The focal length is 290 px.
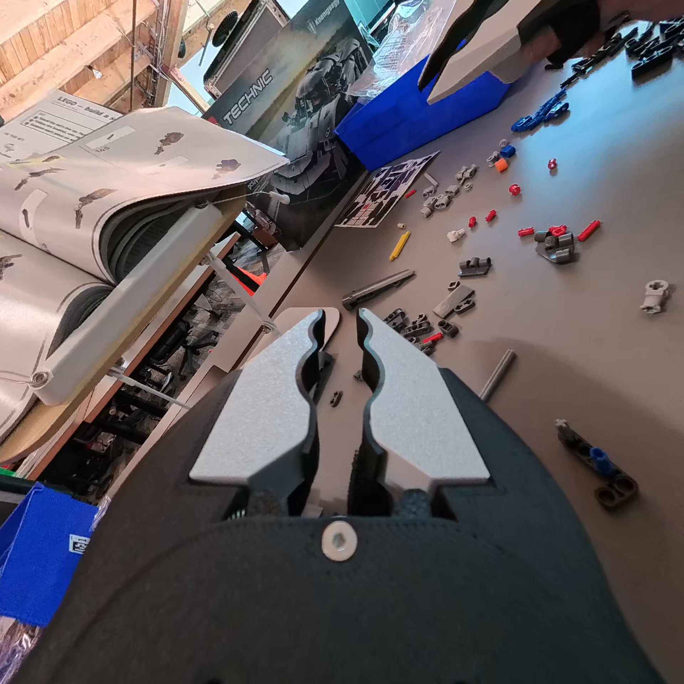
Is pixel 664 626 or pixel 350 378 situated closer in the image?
pixel 664 626

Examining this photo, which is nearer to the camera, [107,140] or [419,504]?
[419,504]

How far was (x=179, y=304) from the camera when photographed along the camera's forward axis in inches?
60.09

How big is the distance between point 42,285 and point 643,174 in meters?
0.439

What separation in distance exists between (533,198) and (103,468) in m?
4.557

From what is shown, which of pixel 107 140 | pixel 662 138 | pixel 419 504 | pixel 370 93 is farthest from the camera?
pixel 370 93

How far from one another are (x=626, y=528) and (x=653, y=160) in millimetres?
234

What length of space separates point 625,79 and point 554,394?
316mm

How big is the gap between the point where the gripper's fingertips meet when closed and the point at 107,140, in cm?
37.5

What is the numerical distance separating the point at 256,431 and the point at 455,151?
18.53 inches

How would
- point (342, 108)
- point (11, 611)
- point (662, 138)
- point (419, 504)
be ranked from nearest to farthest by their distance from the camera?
point (419, 504) < point (662, 138) < point (11, 611) < point (342, 108)

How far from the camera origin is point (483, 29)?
0.192 metres

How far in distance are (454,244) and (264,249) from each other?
4.387m

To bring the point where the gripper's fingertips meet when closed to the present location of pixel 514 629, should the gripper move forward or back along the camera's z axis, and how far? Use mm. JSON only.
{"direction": "back", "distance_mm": 112}

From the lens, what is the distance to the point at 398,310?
26.7 centimetres

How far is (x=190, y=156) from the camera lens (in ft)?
1.035

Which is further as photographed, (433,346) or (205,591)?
(433,346)

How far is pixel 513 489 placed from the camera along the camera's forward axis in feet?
0.199

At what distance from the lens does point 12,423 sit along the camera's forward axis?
20.7 cm

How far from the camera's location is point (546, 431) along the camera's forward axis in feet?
0.479

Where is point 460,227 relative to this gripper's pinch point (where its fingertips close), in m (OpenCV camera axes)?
(0.120, -0.101, 0.140)

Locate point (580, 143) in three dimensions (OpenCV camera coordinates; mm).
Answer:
(207, -172, 249)

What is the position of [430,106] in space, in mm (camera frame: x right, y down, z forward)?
(131, -349, 425)

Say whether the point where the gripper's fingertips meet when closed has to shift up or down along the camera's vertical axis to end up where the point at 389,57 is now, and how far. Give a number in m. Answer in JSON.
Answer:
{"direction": "up", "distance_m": 0.470}

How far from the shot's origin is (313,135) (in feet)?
1.829

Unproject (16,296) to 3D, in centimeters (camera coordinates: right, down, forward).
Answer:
(-24.8, -3.5, 21.9)

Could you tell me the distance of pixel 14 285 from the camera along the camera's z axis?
220mm
